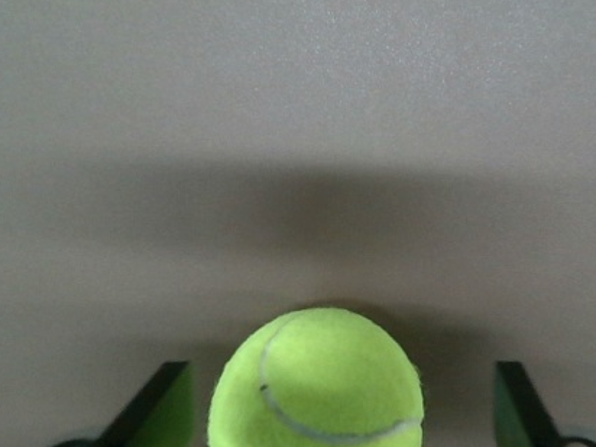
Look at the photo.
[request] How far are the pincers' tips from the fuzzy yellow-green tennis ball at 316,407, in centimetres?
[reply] The fingertips are 1.6 cm from the fuzzy yellow-green tennis ball at 316,407.
